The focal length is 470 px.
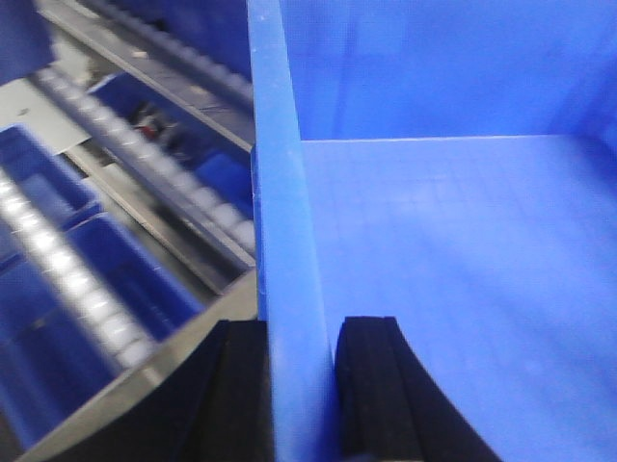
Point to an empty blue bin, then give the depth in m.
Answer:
(453, 240), 0.335 m

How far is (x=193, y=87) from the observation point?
65.7 centimetres

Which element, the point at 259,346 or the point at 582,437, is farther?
the point at 582,437

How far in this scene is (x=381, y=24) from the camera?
30.9cm

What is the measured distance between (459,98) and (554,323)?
17.3cm

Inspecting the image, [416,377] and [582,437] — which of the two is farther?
[582,437]

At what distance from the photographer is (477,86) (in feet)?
1.164

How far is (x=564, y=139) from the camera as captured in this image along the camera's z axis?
0.406 m

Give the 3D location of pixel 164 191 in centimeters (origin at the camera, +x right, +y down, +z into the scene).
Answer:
(-16.5, -2.3, 58.3)

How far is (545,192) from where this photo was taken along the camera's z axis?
1.196 feet

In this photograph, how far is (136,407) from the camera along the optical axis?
82 millimetres

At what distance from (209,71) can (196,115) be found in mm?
83

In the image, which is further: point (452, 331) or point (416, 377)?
point (452, 331)

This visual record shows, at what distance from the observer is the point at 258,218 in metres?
0.155

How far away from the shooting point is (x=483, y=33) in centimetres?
31.9

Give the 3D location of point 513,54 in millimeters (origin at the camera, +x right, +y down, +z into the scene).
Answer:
(149, -109, 335)

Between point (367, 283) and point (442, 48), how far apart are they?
166mm

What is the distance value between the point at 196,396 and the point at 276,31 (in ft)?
0.579
